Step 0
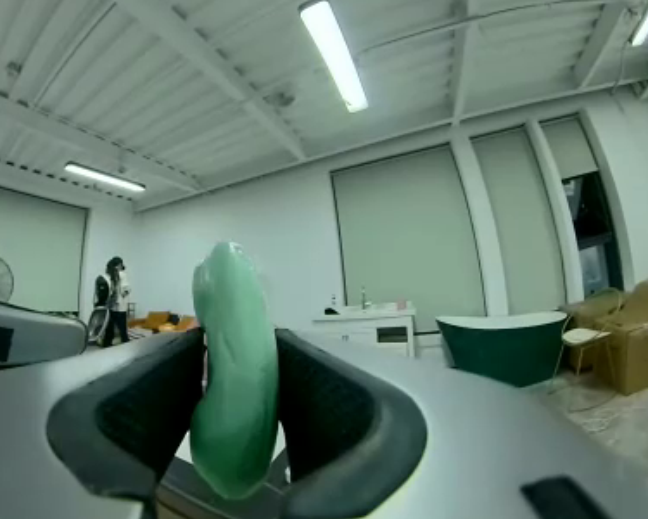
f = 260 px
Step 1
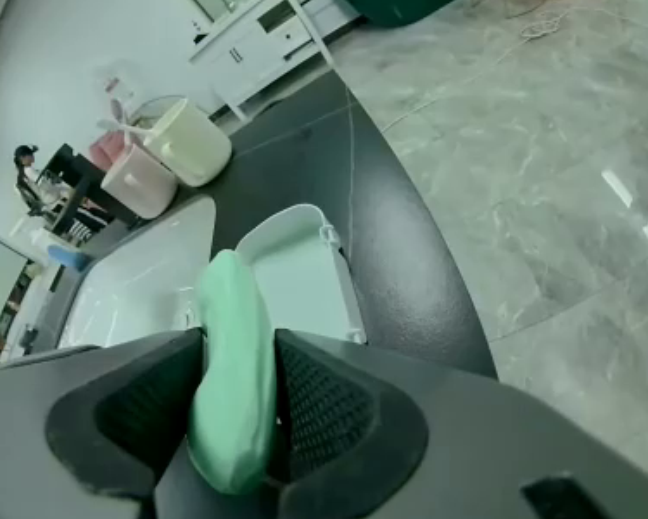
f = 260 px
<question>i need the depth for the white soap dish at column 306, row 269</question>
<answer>18 cm</answer>
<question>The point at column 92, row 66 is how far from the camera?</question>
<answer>148 cm</answer>
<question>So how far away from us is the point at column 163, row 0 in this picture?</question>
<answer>130 cm</answer>
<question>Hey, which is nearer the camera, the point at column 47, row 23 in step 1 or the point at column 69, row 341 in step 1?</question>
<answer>the point at column 69, row 341 in step 1</answer>
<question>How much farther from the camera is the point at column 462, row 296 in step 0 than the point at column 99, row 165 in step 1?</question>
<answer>134 cm</answer>
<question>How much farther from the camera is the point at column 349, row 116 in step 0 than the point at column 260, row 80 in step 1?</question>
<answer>94 cm</answer>
